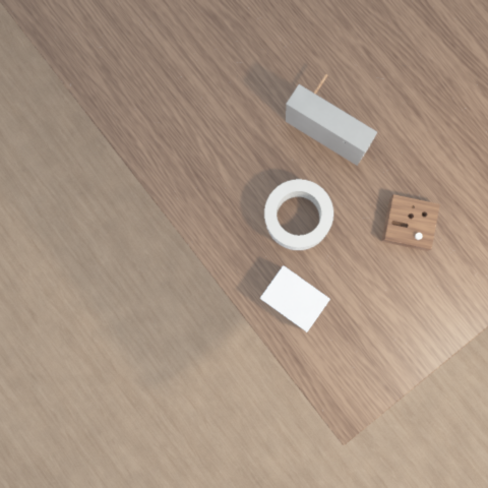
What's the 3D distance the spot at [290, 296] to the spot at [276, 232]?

4 inches

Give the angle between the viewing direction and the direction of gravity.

8°

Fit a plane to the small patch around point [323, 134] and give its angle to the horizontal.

90°

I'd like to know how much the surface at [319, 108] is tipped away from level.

0°

